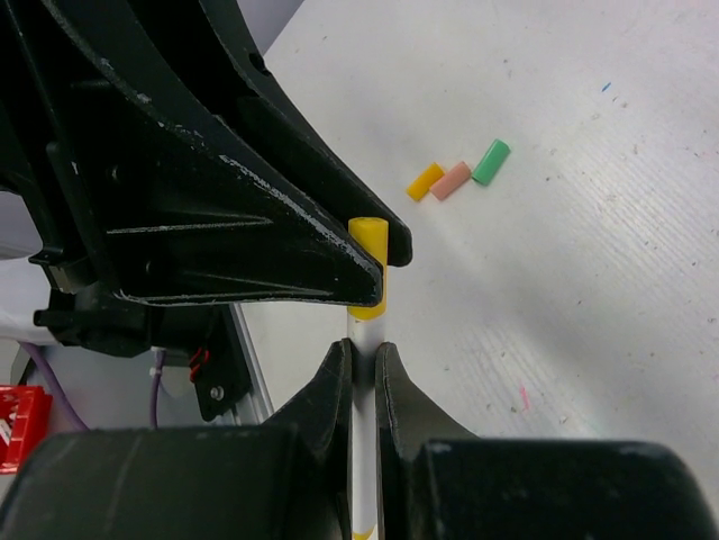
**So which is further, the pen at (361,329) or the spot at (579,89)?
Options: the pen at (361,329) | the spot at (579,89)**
the spot at (579,89)

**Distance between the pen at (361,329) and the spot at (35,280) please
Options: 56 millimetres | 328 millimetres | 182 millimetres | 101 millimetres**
328 millimetres

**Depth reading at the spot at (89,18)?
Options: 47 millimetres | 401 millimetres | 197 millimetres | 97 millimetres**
97 millimetres

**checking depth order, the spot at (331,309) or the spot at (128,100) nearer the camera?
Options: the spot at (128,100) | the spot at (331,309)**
the spot at (128,100)

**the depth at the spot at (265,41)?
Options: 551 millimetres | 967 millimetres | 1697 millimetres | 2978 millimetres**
551 millimetres

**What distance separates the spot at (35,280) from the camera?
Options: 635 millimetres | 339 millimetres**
339 millimetres

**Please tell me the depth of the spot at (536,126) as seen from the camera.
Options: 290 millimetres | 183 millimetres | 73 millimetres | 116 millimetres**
290 millimetres

